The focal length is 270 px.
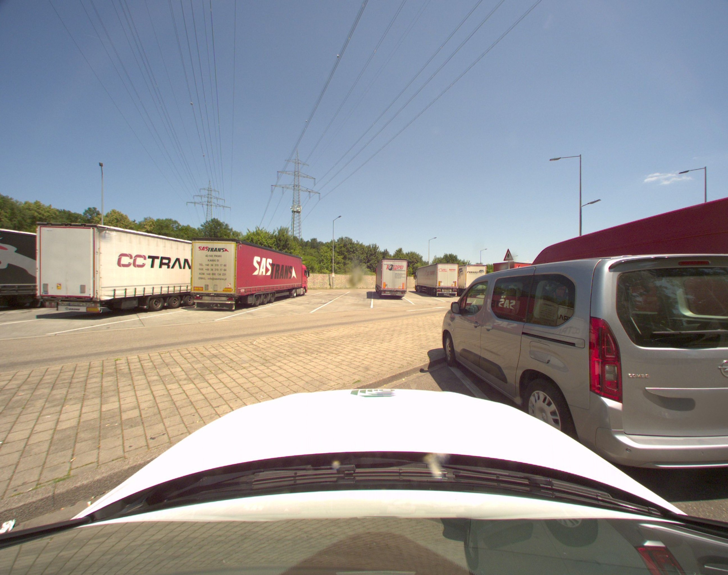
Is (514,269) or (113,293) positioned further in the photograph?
(113,293)

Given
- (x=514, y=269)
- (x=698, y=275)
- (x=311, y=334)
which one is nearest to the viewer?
(x=698, y=275)

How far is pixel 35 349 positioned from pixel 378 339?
855 centimetres

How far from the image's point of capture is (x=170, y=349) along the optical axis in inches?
254

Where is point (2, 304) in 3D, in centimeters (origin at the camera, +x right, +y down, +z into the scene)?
(-1858, 94, 1381)

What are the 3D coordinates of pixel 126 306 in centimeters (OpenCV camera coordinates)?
(-1149, 96, 1290)

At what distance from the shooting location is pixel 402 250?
70214 mm

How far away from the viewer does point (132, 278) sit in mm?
13082

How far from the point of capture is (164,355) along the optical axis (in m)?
5.35

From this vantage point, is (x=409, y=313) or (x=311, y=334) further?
(x=409, y=313)

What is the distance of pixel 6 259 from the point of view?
1329 centimetres

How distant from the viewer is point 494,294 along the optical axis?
3522 millimetres

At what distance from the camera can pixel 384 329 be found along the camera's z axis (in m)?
8.63

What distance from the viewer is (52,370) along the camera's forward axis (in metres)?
4.41

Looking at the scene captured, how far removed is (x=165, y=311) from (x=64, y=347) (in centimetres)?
857

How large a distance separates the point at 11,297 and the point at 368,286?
4504 cm

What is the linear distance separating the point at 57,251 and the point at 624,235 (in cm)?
1857

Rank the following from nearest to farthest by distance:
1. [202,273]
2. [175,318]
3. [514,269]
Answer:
1. [514,269]
2. [175,318]
3. [202,273]

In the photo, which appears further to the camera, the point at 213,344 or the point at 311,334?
the point at 311,334

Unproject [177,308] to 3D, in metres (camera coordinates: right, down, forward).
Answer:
(-11.47, 1.34, 16.33)

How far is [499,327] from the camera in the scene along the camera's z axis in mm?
3261

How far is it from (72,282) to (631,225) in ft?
59.7

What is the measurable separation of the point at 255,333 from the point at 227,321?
13.5 ft
